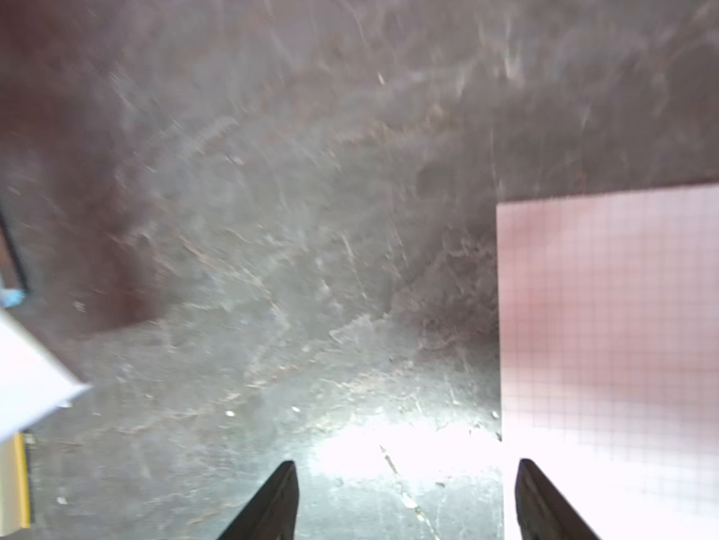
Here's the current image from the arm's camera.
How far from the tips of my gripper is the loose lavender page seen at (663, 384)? 89 millimetres
